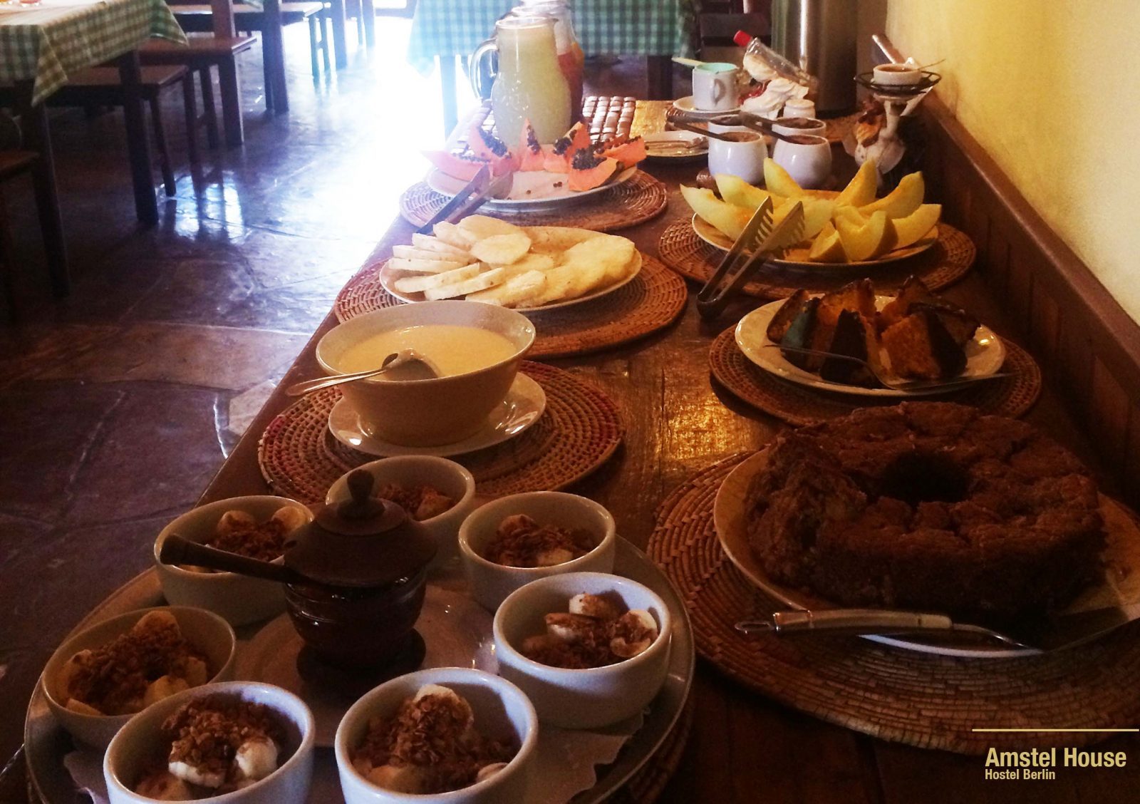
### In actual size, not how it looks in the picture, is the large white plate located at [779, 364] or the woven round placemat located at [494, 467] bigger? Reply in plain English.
The woven round placemat is bigger in reality.

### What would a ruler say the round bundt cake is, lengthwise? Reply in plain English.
I'd guess 0.28 m.

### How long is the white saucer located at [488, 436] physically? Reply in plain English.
0.20 m.

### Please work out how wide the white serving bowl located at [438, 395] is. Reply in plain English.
Somewhere near 0.17 m.

